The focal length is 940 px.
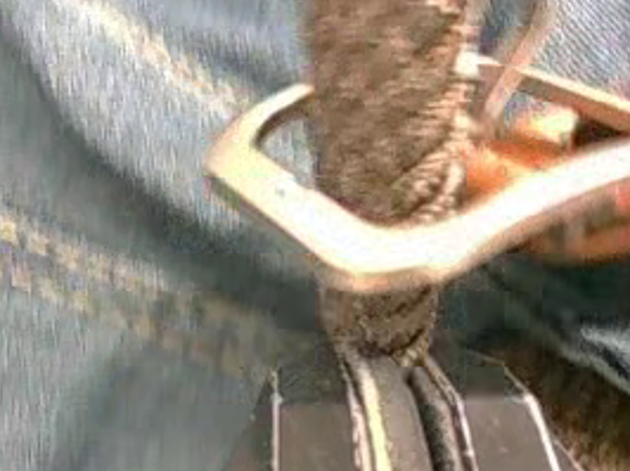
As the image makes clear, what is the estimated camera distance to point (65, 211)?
0.14 m

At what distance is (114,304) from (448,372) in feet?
0.24

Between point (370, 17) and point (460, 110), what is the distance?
0.033ft

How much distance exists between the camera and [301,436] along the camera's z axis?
7.1cm

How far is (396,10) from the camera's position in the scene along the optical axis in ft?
0.24

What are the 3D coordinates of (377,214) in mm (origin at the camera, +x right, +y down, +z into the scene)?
(5, -2, 79)

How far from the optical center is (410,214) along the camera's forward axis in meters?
0.08

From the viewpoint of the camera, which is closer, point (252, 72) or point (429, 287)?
point (429, 287)

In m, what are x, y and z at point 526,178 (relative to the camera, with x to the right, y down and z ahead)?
(0.019, -0.005, 0.086)

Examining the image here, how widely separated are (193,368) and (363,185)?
0.07m

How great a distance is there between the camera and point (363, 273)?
0.08 m

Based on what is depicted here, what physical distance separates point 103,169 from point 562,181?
0.08 m

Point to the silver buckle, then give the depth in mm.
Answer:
[458,202], 83 mm

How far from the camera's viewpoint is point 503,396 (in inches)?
2.92

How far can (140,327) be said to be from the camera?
13.7 cm

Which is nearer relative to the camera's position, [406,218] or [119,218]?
[406,218]

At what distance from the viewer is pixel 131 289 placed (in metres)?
0.14
